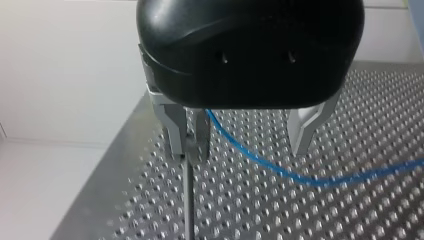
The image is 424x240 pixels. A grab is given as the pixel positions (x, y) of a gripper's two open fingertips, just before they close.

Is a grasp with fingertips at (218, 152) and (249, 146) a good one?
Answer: Yes

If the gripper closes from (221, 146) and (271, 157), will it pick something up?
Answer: Yes

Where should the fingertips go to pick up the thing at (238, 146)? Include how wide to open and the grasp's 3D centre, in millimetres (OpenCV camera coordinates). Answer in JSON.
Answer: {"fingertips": [[226, 143], [261, 155]], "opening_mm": 49, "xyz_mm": [37, 30, 391]}

